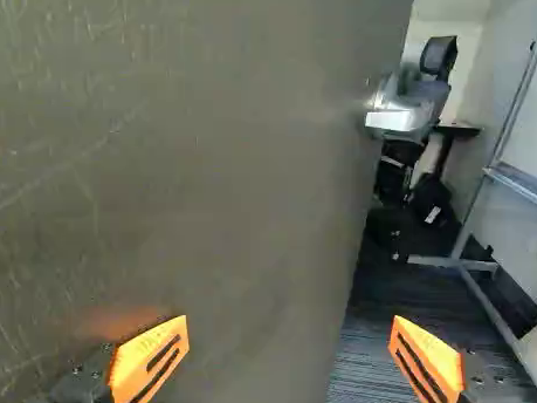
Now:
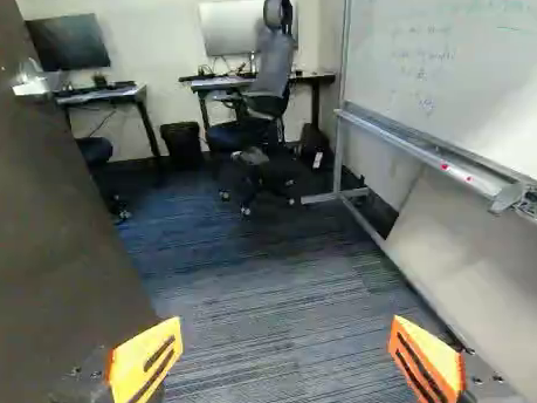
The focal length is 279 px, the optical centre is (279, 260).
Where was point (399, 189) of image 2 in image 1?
out of view
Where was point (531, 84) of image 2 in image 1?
out of view
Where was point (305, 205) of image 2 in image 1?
[412, 265]
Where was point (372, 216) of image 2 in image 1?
[497, 300]
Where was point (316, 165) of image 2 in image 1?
[429, 220]
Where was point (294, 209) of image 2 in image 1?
[396, 265]
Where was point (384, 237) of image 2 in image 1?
[518, 335]
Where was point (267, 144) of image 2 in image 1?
[386, 190]
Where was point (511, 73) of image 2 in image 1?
out of view
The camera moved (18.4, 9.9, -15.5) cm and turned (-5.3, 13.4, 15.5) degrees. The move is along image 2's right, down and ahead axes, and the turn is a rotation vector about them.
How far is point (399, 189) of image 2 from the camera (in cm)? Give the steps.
In image 1: out of view, so can't triangulate
Depth: about 176.4 cm
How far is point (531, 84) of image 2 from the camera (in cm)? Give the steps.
In image 1: out of view, so can't triangulate
Depth: about 67.1 cm
